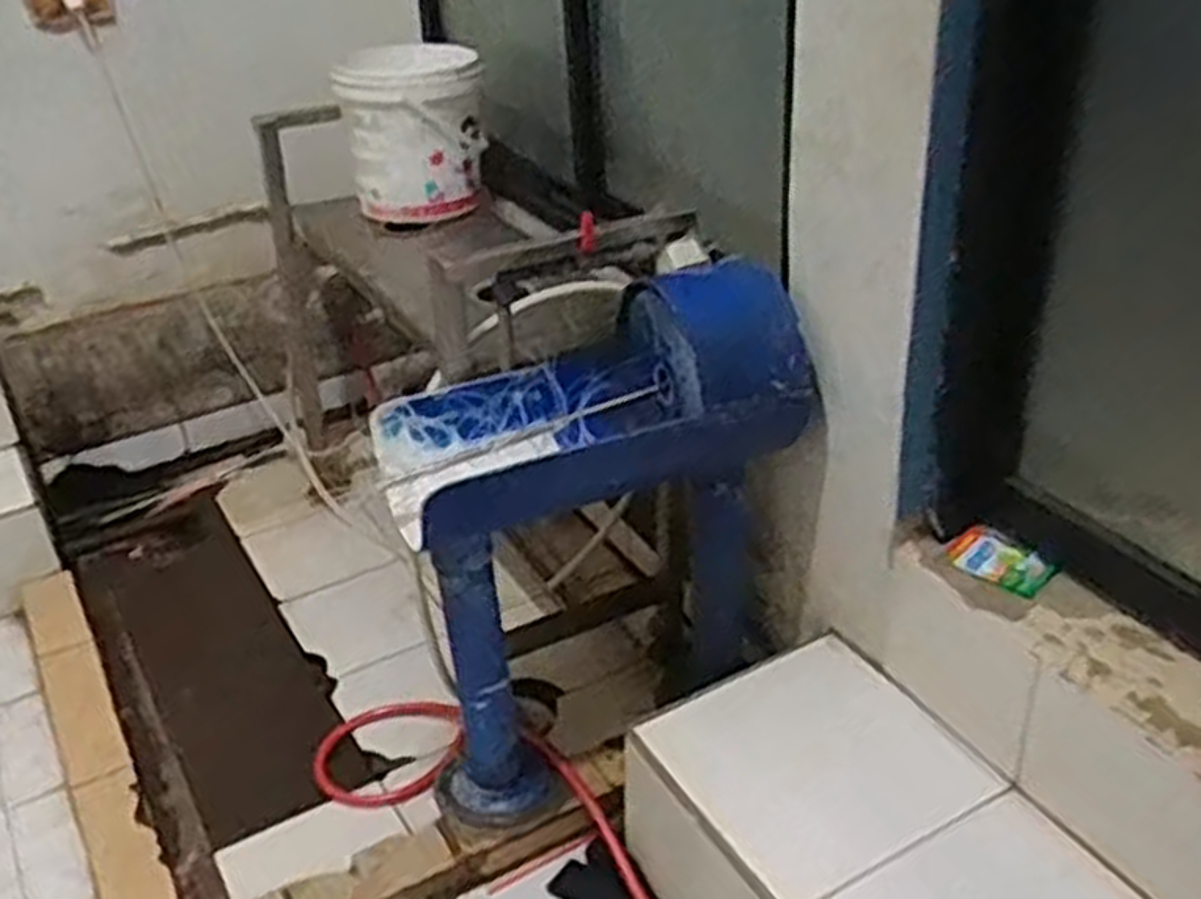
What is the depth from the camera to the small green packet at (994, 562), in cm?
173.9
